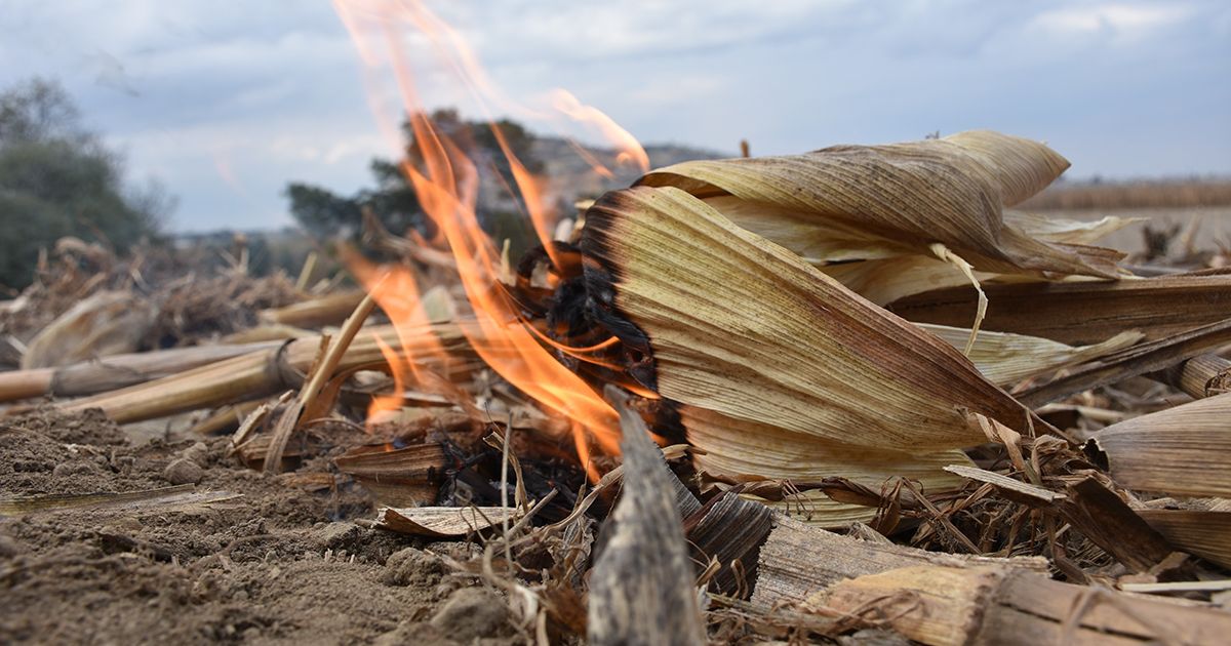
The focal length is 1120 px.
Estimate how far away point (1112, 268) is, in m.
0.447
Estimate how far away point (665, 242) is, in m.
0.387
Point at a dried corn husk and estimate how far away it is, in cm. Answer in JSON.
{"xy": [894, 201], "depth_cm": 39.2}
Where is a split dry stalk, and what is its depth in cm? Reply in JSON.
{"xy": [257, 373], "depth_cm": 54.4}
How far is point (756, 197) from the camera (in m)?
0.399
